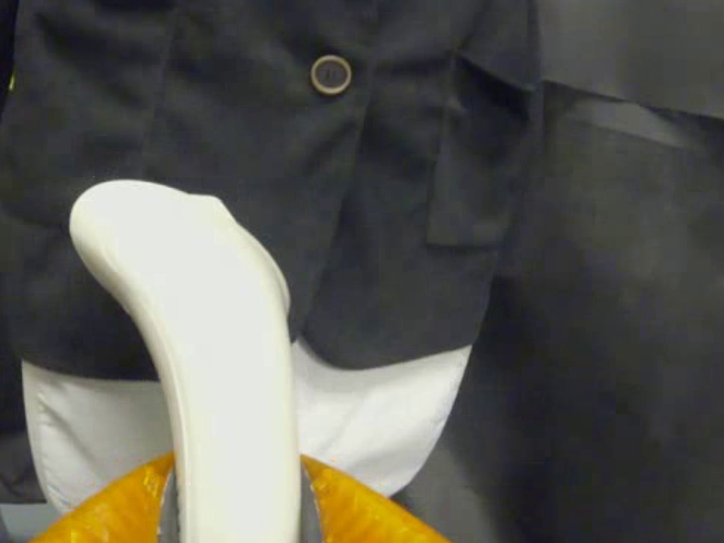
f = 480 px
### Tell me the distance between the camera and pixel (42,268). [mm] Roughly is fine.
185 millimeters

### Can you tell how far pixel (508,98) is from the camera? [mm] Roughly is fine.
310 millimeters

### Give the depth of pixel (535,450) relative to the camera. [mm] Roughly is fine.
591 millimeters

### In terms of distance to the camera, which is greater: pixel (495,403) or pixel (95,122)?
pixel (495,403)

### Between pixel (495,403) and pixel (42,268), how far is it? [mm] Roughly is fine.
620 millimeters

